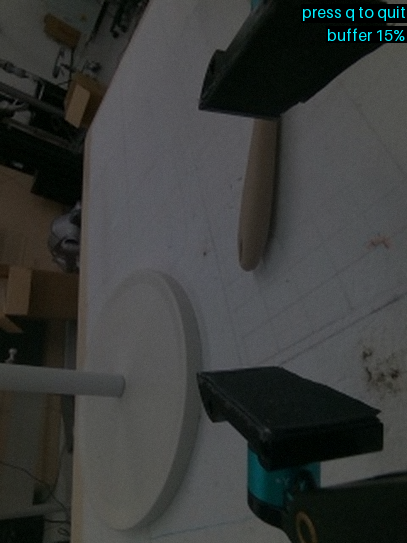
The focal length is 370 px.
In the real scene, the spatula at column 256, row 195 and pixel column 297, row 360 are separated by 9.8 centimetres, point to point.
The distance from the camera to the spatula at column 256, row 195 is 22.2 centimetres.
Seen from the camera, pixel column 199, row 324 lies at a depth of 26.6 centimetres.
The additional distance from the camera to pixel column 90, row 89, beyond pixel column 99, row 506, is 253.9 centimetres.
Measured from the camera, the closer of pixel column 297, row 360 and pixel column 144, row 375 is pixel column 297, row 360.
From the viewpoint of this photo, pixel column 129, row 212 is 43.4 centimetres away.
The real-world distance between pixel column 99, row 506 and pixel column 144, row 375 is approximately 12.4 centimetres.
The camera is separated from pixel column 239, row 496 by 19.7 centimetres.
